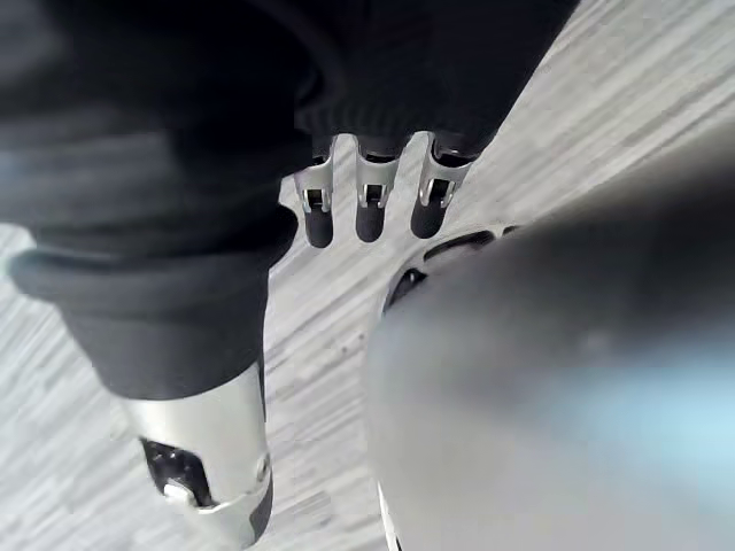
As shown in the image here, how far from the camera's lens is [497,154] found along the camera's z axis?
21.61 inches

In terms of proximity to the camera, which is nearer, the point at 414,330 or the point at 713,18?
the point at 414,330

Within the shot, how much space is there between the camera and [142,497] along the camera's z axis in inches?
33.08

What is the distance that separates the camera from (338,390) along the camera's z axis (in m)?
0.64

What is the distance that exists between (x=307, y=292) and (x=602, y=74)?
57.7cm

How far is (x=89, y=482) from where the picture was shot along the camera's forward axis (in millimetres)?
926

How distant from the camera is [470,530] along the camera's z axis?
0.350ft

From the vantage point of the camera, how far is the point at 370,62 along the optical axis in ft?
0.20

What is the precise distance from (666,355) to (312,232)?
0.14 meters

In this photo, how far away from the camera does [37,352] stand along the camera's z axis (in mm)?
1084

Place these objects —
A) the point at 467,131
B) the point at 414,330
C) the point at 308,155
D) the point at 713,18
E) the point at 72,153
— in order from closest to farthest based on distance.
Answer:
the point at 72,153
the point at 308,155
the point at 467,131
the point at 414,330
the point at 713,18

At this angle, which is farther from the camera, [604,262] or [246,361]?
[604,262]

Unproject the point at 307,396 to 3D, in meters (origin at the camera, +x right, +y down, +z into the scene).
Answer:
(-0.096, 0.208, 0.670)

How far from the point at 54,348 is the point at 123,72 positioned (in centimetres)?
134.6

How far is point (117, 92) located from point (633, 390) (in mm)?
116

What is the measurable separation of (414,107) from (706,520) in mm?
113

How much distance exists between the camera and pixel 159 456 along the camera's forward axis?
2.73 inches

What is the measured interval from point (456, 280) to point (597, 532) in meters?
0.09

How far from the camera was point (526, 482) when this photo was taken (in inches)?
3.81

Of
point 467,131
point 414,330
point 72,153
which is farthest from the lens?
point 414,330

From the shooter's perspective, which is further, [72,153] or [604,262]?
[604,262]

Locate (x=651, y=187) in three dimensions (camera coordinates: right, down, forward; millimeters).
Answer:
(103, -35, 122)

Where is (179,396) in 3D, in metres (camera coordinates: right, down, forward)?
(-0.031, 0.019, 0.061)
